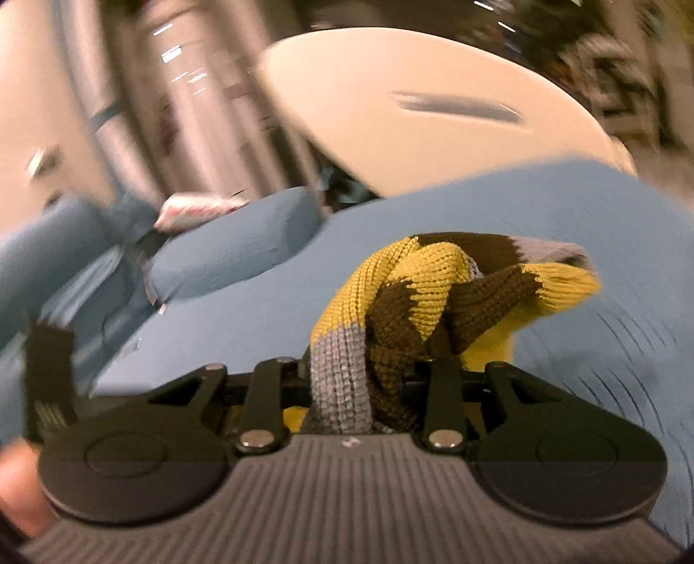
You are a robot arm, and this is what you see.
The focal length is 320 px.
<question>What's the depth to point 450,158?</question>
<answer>The camera is 1003 millimeters from point 450,158.</answer>
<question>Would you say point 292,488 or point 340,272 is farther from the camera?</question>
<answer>That's point 340,272.</answer>
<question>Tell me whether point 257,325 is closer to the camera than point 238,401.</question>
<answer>No</answer>
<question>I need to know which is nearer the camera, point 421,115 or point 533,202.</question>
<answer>Point 533,202 is closer.</answer>
